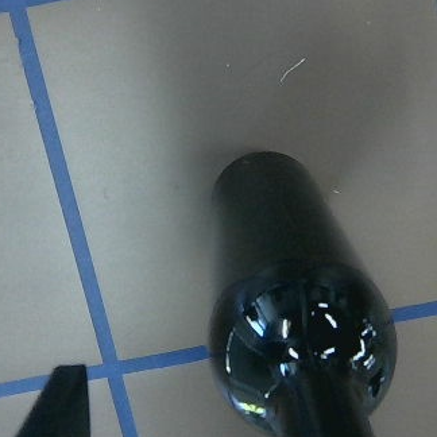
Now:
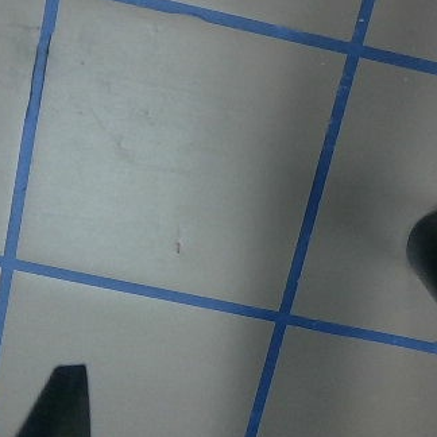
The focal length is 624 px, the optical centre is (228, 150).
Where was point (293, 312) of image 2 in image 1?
[121, 356]
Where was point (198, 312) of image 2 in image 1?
[8, 403]
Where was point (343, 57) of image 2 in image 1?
[5, 17]
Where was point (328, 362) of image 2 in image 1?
[198, 400]
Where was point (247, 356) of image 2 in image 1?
[96, 432]
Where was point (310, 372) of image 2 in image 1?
[184, 421]
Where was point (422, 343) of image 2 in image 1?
hidden
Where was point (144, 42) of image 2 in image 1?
out of view
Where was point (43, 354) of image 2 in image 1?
out of view
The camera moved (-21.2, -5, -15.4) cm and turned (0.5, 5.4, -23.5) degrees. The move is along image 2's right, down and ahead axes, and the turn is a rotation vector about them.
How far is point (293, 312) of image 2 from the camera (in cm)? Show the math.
In image 1: (121, 356)
Lens distortion: small
Corrected for the turn = (121, 356) rotated by (-0.5, -5.4, 23.5) degrees = (-17, 294)
Disparity in x = -17 - 293 = -310 px
Pixels from centre = -17 - 228 = -245 px
Depth = (focal length * move right - pixels from centre * move ahead) / disparity = (624 * (-21.2) - (-245) * (-15.4)) / (-310) = (-13228.8 - 3773) / (-310) = -17001.8 / (-310) = 54.8 cm
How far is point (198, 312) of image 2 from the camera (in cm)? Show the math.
In image 1: (8, 403)
Lens distortion: small
Corrected for the turn = (8, 403) rotated by (-0.5, -5.4, 23.5) degrees = (-149, 295)
Disparity in x = -149 - 198 = -347 px
Pixels from centre = -149 - 228 = -377 px
Depth = (focal length * move right - pixels from centre * move ahead) / disparity = (624 * (-21.2) - (-377) * (-15.4)) / (-347) = (-13228.8 - 5805.8) / (-347) = -19034.6 / (-347) = 54.9 cm
